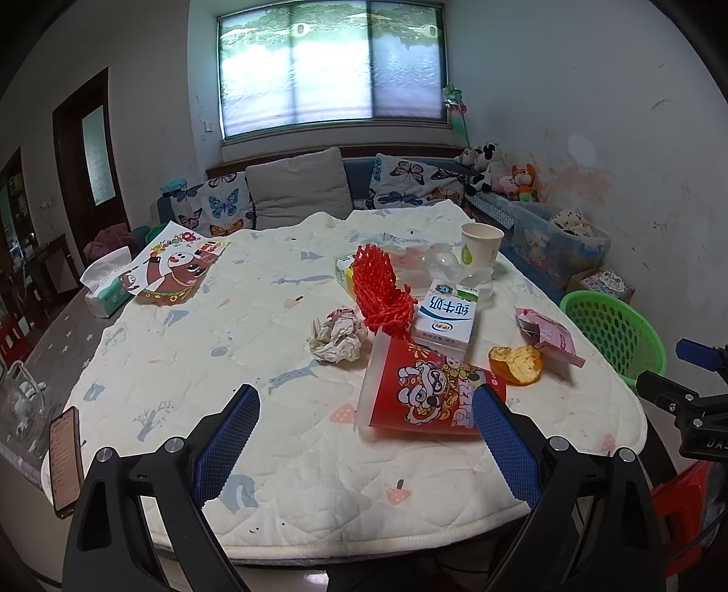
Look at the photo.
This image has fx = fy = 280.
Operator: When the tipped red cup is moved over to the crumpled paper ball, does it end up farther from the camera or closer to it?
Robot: Farther.
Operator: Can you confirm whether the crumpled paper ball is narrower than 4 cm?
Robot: Nope.
